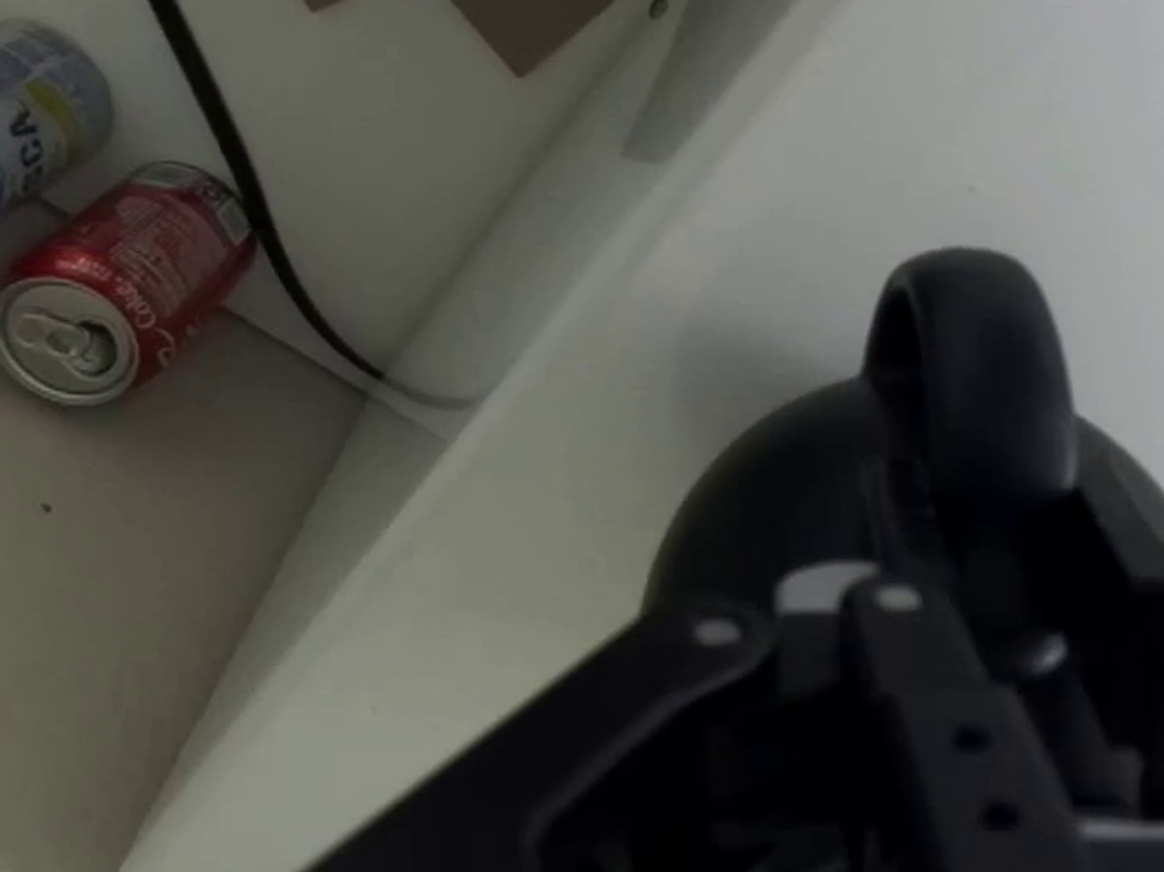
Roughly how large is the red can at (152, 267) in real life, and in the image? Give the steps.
True size ≈ 12.3 cm
Opposite edges: (12, 374), (239, 201)
Size in pixels = √((239 - 12)² + (374 - 201)²) = 285 px
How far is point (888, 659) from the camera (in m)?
0.11
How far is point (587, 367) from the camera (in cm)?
26.8
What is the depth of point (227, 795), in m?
0.33
